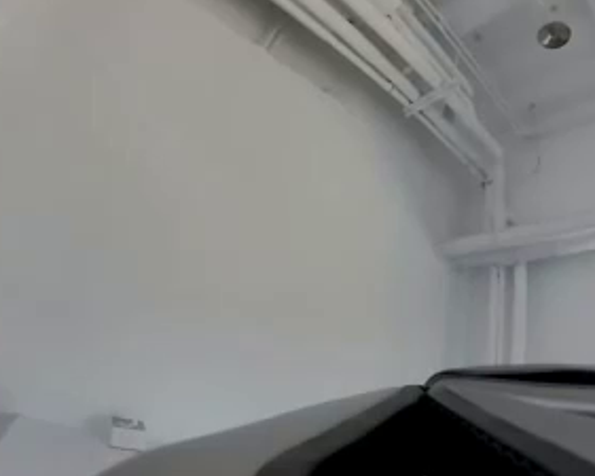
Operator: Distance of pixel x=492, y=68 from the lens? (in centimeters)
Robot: 194.3 centimeters
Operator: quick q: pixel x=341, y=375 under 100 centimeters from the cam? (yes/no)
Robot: no
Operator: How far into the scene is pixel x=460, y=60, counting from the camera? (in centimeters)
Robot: 178.2 centimeters
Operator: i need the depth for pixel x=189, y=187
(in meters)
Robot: 1.457 meters
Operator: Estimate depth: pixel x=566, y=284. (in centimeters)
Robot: 161.9 centimeters
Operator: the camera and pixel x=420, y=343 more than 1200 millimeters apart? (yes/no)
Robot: yes
